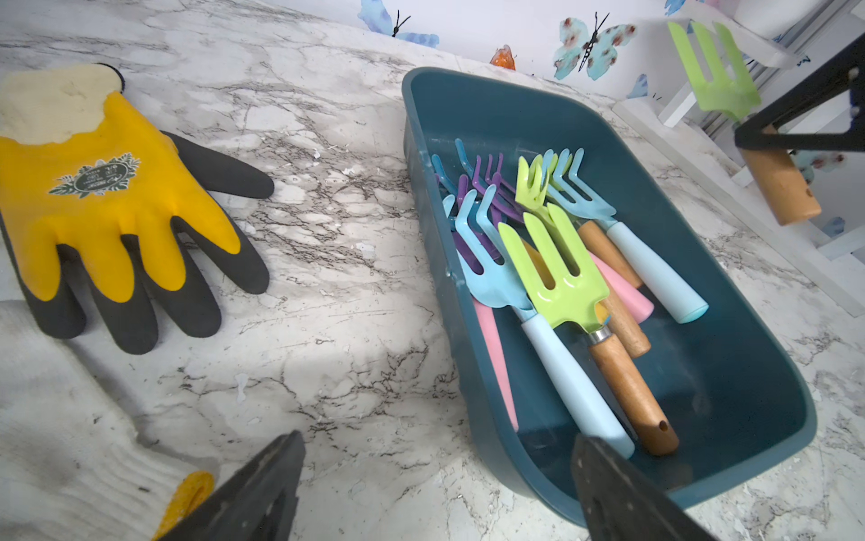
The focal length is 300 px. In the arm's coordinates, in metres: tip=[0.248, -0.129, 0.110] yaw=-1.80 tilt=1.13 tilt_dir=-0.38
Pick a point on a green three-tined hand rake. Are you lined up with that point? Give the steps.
Green three-tined hand rake: at (716, 70)
Where the gripper would land if it went straight down: (386, 478)
Offset right in the picture: about 0.242 m
Offset up in the picture: about 0.281 m
Picture right, in the arm's axes = (cos(yaw), sin(yaw)) = (cos(-1.80), sin(-1.80)) = (-0.227, -0.974)
Picture up, in the arm's axes = (-sin(yaw), cos(yaw)) = (0.974, -0.227)
Move = offset right * picture right + offset up * picture up = 0.242 * (-0.227, -0.974) + 0.281 * (0.974, -0.227) = (0.219, -0.299) m
Goal = tip + move = (0.248, -0.129) + (0.219, -0.299) = (0.467, -0.428) m
Length of the move = sqrt(0.219^2 + (-0.299)^2) = 0.371 m
Lined up (within 0.02 m)? 0.371 >= 0.02, so no
